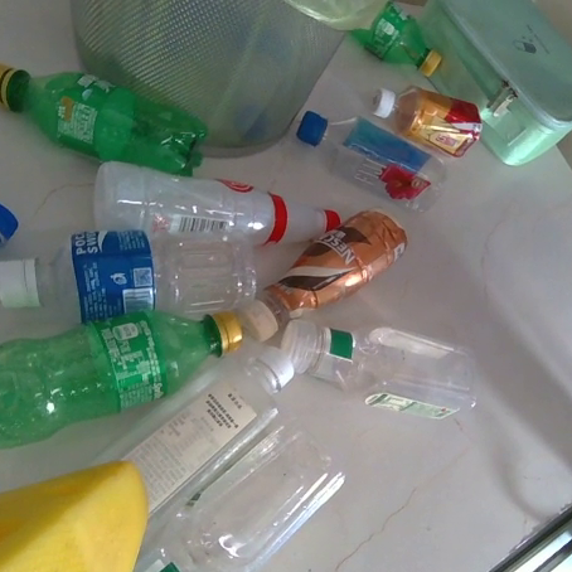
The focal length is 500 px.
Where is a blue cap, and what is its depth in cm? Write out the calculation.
Location: (314, 125)
Edge pixels: (306, 143), (318, 115)
Apparent size = sqrt((318 - 306)^2 + (143 - 115)^2) = 30 px
Real size ≈ 2.9 cm
Depth = focal length * real size / apparent size = 500 * 2.9 / 30 = 48.3 cm
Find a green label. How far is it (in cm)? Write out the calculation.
Location: (129, 339)
Edge pixels: (121, 317), (149, 401)
Apparent size = sqrt((149 - 121)^2 + (401 - 317)^2) = 89 px
Real size ≈ 5.5 cm
Depth = focal length * real size / apparent size = 500 * 5.5 / 89 = 30.9 cm
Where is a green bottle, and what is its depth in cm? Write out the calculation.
Location: (92, 116)
Edge pixels: (79, 152), (106, 82)
Apparent size = sqrt((106 - 79)^2 + (152 - 82)^2) = 75 px
Real size ≈ 5.6 cm
Depth = focal length * real size / apparent size = 500 * 5.6 / 75 = 37.3 cm
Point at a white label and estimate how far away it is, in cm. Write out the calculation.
Location: (170, 456)
Edge pixels: (167, 422), (205, 465)
Apparent size = sqrt((205 - 167)^2 + (465 - 422)^2) = 57 px
Real size ≈ 3.4 cm
Depth = focal length * real size / apparent size = 500 * 3.4 / 57 = 29.8 cm
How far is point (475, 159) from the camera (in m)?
0.657
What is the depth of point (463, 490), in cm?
43.1
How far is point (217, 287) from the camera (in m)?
0.351
